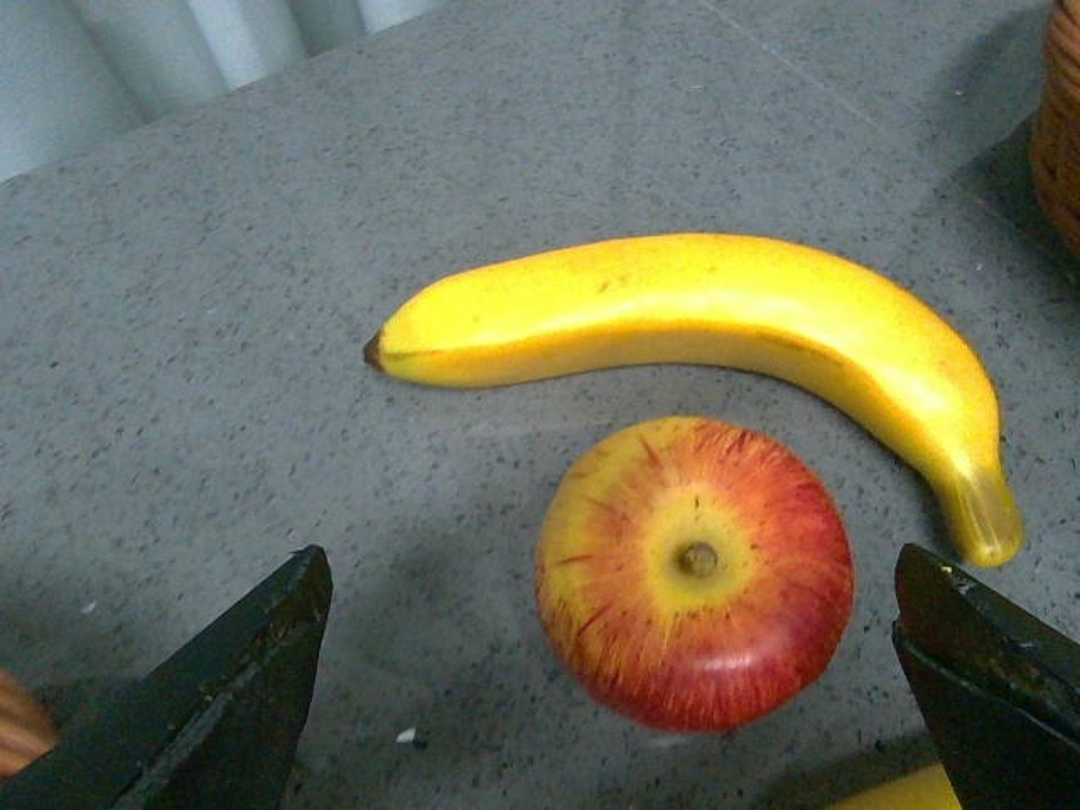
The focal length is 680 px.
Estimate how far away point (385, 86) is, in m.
0.315
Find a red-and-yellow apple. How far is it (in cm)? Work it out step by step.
Pixel: (696, 577)
Opposite edges: (535, 573), (851, 573)
Apparent span = 851 − 535 = 316 px
Physical span ≈ 6.4 cm
Depth = focal length × physical span / apparent span = 680 × 6.4 / 316 = 13.8 cm
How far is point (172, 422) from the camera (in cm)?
22.5
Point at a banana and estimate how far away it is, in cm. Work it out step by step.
Pixel: (773, 307)
Opposite edges: (473, 270), (998, 440)
Apparent span = √((998 − 473)² + (440 − 270)²) = 552 px
Physical span ≈ 15.8 cm
Depth = focal length × physical span / apparent span = 680 × 15.8 / 552 = 19.5 cm
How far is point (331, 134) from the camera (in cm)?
30.0
